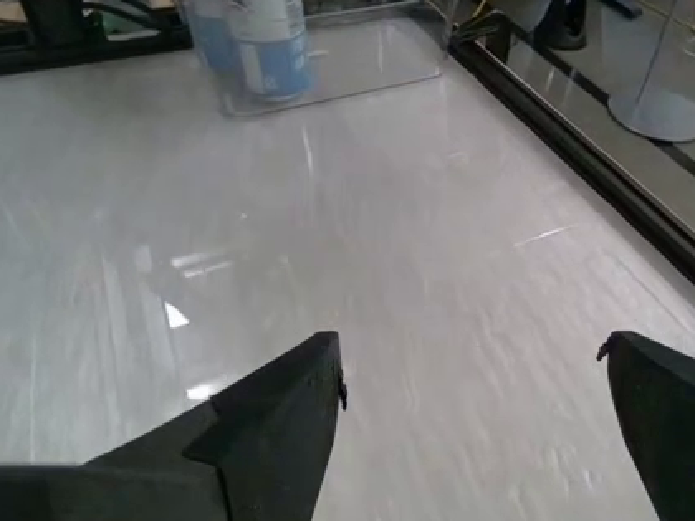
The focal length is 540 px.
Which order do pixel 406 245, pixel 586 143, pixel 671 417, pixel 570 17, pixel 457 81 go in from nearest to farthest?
pixel 671 417, pixel 406 245, pixel 586 143, pixel 457 81, pixel 570 17

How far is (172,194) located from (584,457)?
13.24 inches

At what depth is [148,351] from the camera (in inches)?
12.92

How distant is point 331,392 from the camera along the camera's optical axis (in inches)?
3.92

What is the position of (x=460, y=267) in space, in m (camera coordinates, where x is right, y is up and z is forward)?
(0.078, -0.005, 0.361)

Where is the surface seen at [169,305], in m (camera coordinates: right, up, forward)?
(-0.107, -0.028, 0.351)

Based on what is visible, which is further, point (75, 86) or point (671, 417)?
point (75, 86)

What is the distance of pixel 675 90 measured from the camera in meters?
2.277

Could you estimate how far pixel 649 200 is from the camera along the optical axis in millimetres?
382

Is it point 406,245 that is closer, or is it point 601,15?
point 406,245

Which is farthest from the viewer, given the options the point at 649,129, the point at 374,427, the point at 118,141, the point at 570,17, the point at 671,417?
the point at 570,17

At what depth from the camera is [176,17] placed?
0.624 metres

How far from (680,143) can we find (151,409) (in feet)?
7.453

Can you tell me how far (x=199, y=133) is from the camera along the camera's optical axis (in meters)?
0.485

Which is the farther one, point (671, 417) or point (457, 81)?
point (457, 81)

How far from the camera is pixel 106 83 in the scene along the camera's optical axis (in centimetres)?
55.1

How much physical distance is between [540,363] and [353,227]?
0.537 feet

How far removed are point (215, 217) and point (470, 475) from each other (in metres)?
0.253

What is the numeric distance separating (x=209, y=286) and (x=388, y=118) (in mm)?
236

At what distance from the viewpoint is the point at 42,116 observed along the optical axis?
0.510m

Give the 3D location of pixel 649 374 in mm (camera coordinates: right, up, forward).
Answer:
(49, -19, 82)

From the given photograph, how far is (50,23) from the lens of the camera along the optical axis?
559 millimetres

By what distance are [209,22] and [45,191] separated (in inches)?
7.11
